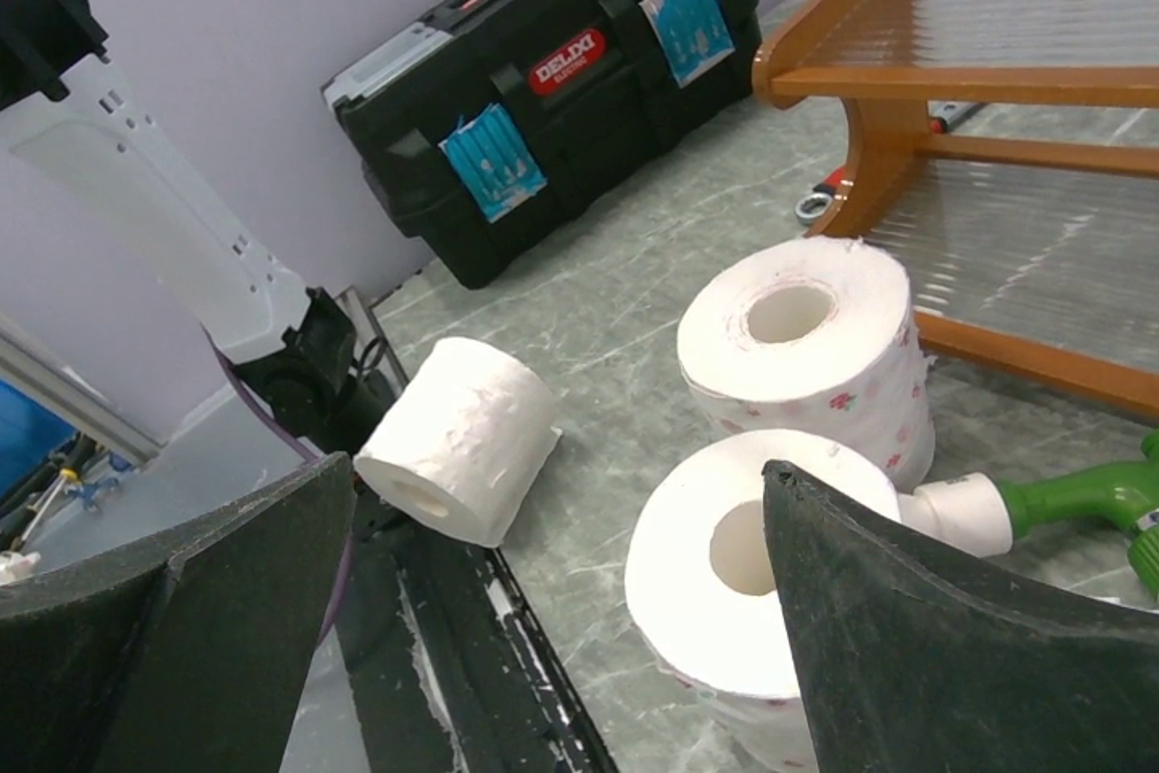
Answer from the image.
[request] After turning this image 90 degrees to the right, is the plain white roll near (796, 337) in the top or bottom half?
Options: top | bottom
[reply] bottom
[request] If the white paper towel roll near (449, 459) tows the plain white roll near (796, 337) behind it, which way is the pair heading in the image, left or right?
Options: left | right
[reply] left
